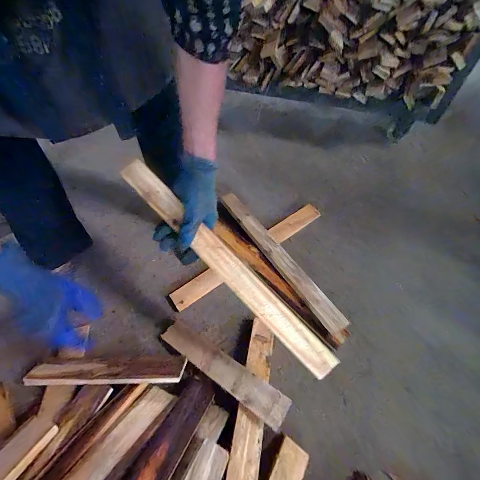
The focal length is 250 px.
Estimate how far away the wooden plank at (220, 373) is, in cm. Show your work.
Endpoints: (166, 329), (284, 419)
True size ≈ 29.9 cm
Size in the image = sqrt((284 - 166)^2 + (419 - 329)^2) = 148 px
Depth = focal length * true size / size in the image = 250 * 29.9 / 148 = 50.5 cm
